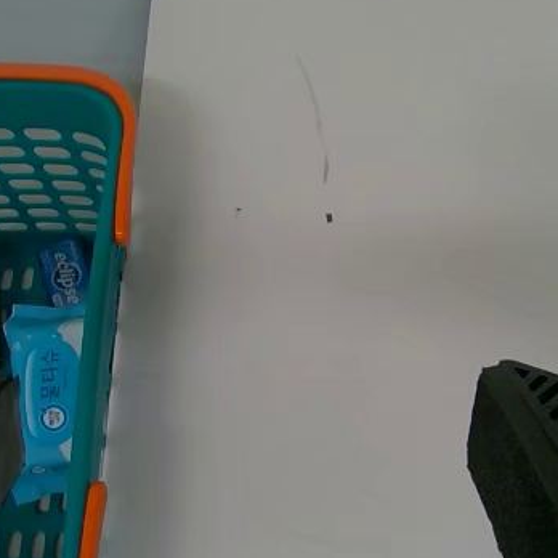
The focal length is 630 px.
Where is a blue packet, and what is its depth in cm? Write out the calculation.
Position in the image: (44, 335)
Opposite edges: (38, 498), (44, 307)
Apparent size = sqrt((44 - 38)**2 + (498 - 307)**2) = 191 px
True size ~ 14.3 cm
Depth = focal length * true size / apparent size = 630 * 14.3 / 191 = 47.2 cm
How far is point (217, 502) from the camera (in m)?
0.34
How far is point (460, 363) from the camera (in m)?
0.37
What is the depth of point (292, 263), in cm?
38.7
